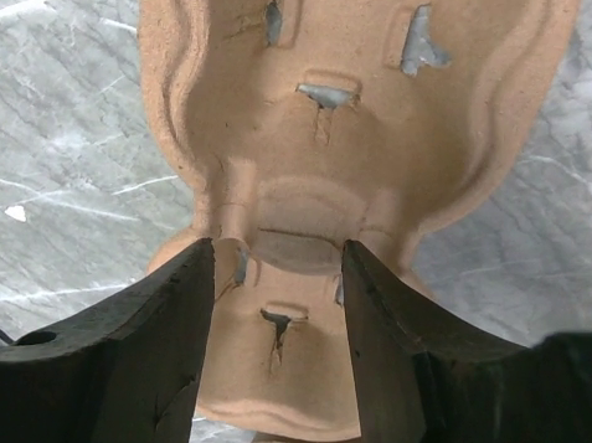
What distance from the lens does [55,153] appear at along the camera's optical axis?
7.68 inches

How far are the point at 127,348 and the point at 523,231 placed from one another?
0.166 metres

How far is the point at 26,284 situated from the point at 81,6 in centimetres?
14.4

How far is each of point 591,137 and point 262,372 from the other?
14.5 centimetres

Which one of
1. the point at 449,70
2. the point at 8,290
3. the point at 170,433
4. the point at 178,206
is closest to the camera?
the point at 170,433

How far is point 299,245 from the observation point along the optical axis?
152 mm

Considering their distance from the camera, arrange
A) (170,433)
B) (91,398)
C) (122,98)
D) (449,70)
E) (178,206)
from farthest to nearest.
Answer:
(178,206) > (122,98) > (449,70) > (170,433) > (91,398)

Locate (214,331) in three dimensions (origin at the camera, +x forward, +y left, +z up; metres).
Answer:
(0.181, 0.030, -0.040)

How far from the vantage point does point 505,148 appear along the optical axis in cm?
11.9

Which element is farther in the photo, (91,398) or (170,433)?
(170,433)

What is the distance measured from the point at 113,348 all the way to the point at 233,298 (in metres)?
0.109

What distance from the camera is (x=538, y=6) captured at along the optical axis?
102 mm

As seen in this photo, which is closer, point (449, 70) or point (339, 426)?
point (449, 70)

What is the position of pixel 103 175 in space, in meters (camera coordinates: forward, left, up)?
(0.199, 0.079, 0.019)

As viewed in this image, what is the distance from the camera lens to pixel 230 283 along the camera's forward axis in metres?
0.176

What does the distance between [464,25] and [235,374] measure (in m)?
0.139

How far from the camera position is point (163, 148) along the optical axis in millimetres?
130

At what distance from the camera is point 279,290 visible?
0.175m

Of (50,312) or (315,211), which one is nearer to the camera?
(315,211)

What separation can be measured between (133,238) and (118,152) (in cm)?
4.3

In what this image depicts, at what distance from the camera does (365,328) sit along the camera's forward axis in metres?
0.102

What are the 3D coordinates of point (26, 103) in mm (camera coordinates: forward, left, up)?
(184, 104, 45)

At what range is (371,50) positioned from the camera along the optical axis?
0.148 metres
